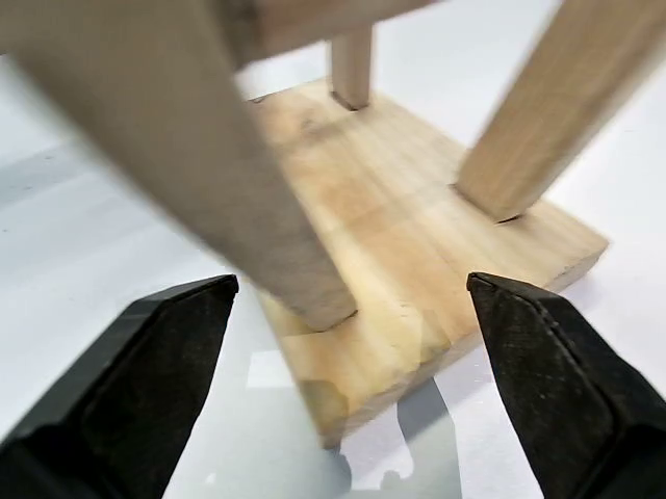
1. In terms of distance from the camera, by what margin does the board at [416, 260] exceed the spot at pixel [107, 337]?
Looks like 8.4 centimeters.
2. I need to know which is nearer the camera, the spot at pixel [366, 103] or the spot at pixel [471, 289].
The spot at pixel [471, 289], by the look of it.
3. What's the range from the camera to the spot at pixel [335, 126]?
21.4 centimeters, roughly.
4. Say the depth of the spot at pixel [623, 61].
9.2 centimeters, roughly.
